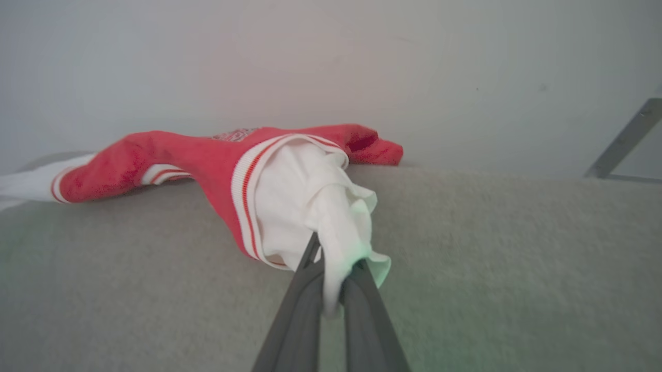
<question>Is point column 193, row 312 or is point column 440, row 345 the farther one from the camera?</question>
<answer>point column 193, row 312</answer>
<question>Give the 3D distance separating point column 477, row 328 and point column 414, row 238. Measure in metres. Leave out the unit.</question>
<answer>0.062</answer>
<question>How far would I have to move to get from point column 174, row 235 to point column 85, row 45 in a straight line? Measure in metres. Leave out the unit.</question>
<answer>0.307</answer>
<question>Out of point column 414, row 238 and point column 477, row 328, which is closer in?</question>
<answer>point column 477, row 328</answer>
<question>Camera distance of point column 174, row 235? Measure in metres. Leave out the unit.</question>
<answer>0.229</answer>
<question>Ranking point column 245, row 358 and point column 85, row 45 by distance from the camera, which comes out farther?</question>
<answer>point column 85, row 45</answer>
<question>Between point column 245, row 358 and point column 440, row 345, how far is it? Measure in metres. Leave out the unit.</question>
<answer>0.111</answer>
